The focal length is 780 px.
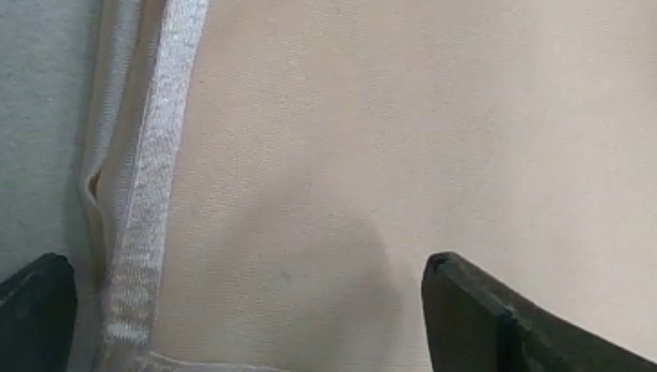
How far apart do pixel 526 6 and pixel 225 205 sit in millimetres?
83

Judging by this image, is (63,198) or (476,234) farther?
(476,234)

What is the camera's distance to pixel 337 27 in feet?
0.542

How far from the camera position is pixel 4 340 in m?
0.104

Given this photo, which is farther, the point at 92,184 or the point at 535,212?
the point at 535,212

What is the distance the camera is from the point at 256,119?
0.161m

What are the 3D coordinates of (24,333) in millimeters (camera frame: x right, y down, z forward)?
(-45, 22, 113)

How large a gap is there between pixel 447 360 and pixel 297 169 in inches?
2.09

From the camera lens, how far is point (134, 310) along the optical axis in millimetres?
157

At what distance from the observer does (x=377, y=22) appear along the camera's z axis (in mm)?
169

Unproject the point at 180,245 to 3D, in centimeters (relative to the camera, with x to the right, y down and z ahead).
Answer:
(-3.1, 1.2, 15.9)

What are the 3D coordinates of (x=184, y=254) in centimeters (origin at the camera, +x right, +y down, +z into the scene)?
(-3.0, 1.4, 16.0)

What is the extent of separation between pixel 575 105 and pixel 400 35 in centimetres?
5.0

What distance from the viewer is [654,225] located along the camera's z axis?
0.209 meters

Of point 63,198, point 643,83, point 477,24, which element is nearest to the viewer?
point 63,198

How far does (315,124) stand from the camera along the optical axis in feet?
0.548

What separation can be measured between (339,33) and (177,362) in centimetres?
7.7

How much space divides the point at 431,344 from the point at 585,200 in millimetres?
72

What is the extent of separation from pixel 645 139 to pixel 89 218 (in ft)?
0.451

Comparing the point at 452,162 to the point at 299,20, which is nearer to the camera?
the point at 299,20

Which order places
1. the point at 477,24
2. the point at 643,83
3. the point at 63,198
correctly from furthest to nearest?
the point at 643,83 > the point at 477,24 > the point at 63,198

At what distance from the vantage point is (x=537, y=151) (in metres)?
0.191

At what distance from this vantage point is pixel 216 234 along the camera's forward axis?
162 millimetres
